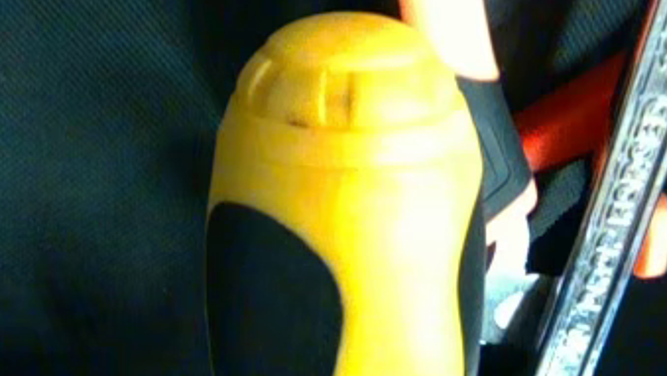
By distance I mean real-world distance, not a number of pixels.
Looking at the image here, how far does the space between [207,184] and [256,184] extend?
57 millimetres

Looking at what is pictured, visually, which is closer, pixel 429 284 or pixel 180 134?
pixel 429 284

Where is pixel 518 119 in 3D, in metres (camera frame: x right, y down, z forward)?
(0.029, -0.011, 0.098)

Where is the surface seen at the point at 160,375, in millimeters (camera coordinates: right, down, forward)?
(-36, 39, 134)

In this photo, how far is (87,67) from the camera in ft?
0.354

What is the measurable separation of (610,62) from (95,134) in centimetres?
8.6

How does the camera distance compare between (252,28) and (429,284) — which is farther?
(252,28)

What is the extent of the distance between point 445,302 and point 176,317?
81 mm

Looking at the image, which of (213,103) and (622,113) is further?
(213,103)

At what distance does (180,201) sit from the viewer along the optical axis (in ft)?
0.386

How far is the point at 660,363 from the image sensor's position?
128 millimetres

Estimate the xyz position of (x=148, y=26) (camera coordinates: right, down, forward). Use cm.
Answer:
(-3.0, -2.6, 10.4)

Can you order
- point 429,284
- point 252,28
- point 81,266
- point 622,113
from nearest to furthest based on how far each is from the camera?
point 429,284
point 622,113
point 252,28
point 81,266

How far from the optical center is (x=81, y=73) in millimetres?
108

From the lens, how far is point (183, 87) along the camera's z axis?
108 millimetres

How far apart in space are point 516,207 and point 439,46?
2.6 cm

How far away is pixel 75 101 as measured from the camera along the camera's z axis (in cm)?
11.0

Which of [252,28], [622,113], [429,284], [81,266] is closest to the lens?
[429,284]

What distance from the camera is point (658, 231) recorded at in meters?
0.090

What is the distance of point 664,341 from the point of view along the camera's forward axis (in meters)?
0.126

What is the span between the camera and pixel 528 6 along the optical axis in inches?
3.87

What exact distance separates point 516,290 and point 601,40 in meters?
0.041

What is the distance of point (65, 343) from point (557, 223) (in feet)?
0.326
